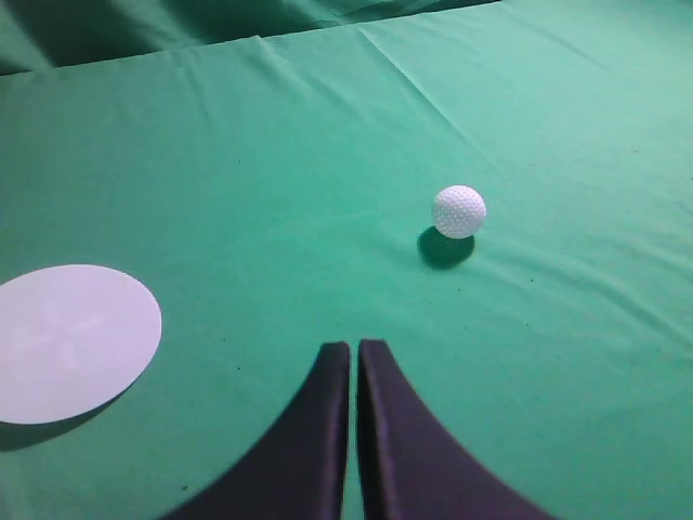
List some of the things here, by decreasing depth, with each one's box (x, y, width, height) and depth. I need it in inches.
white golf ball: [432, 185, 54, 54]; 14.9 in
white round plate: [0, 265, 161, 160]; 13.0 in

